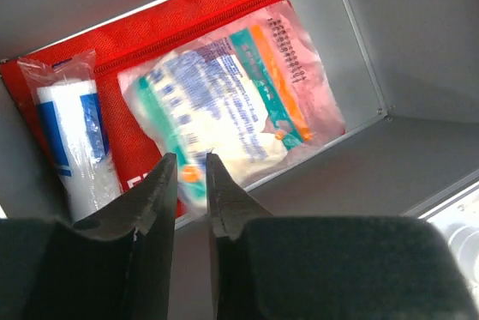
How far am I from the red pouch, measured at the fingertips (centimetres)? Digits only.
9.9
